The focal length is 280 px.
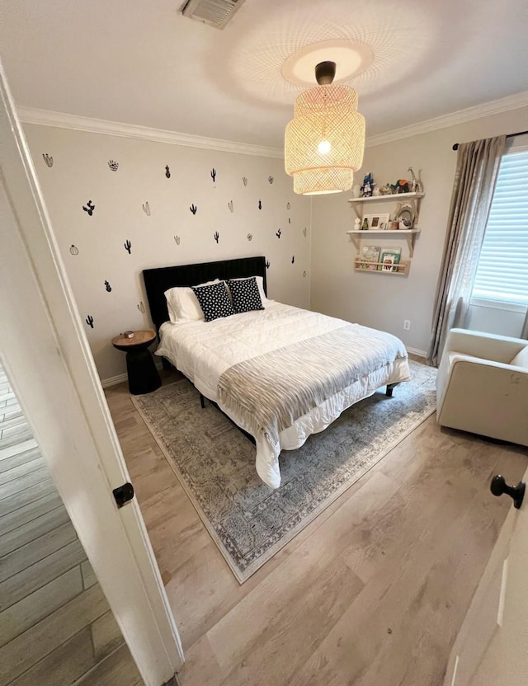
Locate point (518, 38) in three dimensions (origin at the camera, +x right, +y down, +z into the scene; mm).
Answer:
(1348, -1615, 1461)

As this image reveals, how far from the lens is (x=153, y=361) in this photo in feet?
9.13

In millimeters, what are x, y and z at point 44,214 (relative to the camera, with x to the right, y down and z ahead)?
(-357, -209, 449)

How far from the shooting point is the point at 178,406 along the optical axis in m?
2.51

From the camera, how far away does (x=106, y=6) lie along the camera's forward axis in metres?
1.17

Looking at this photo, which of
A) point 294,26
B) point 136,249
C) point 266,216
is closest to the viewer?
point 294,26

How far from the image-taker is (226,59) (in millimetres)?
1570

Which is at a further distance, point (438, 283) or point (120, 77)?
point (438, 283)

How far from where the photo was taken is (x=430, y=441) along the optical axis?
2.00 m

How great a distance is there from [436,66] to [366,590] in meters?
2.90

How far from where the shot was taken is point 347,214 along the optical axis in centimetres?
354

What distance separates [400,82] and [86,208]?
265 cm

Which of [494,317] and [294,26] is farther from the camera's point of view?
[494,317]

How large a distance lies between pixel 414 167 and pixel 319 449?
9.73 ft

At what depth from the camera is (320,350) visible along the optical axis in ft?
6.88

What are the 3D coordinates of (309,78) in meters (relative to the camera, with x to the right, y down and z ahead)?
(0.29, -1.69, 1.77)

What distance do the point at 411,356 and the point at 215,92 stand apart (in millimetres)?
3137

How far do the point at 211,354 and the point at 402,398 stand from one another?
5.74 feet

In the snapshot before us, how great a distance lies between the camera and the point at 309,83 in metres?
1.84

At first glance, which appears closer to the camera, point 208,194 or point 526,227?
point 526,227

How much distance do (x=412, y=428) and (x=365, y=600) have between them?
127cm

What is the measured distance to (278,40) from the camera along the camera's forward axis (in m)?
1.43

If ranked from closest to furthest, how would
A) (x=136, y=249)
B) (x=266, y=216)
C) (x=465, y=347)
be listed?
(x=465, y=347), (x=136, y=249), (x=266, y=216)
